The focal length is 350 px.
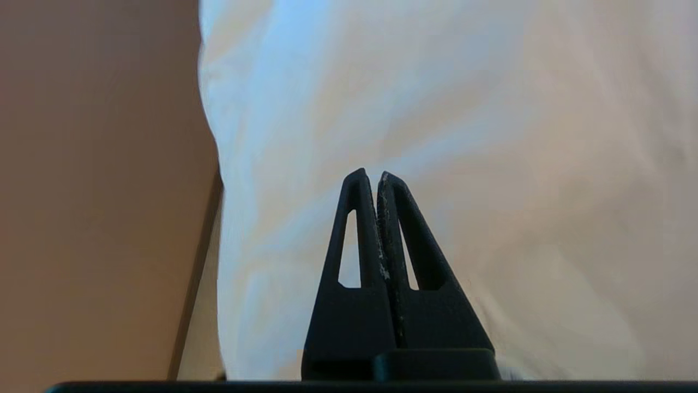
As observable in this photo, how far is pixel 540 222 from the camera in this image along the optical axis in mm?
226

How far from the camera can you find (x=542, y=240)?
0.23m

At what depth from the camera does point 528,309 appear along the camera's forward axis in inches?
9.37

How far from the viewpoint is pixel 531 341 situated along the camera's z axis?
23.9cm

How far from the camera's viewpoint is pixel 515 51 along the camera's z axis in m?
0.23

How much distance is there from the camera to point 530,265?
0.767 feet

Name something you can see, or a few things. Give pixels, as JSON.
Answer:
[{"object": "duvet", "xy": [490, 137]}]

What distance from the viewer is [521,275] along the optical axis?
23.8cm

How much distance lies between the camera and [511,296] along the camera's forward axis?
243 mm
